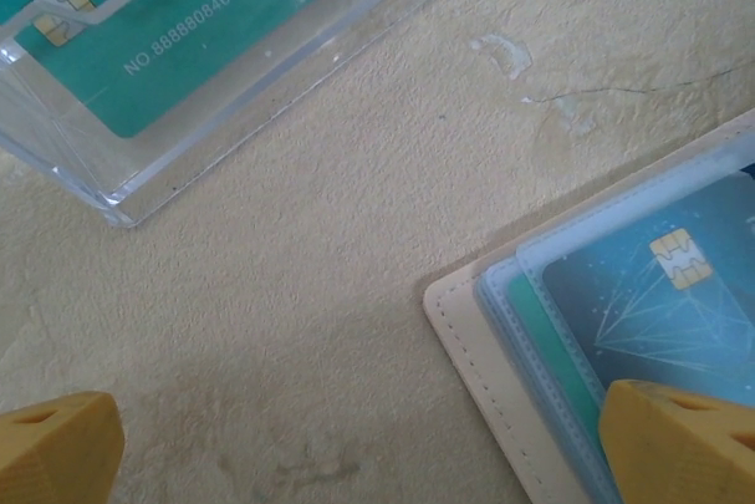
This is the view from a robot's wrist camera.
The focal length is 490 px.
The side-to-side move that centers the gripper on the blue credit card at 653,299 is 2 inches to the right.
For the jaws to point directly at the blue credit card at 653,299, the camera frame direction is up.
In the left-right direction, the teal card at 131,66 is displaced from the claw by 2 inches to the left.
